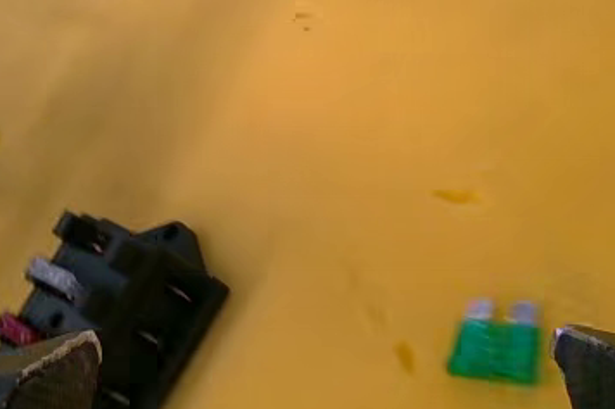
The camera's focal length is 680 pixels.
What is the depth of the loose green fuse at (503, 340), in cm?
13.6
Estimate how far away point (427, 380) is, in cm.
15.4
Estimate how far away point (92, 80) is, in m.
0.272
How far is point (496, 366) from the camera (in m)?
0.143
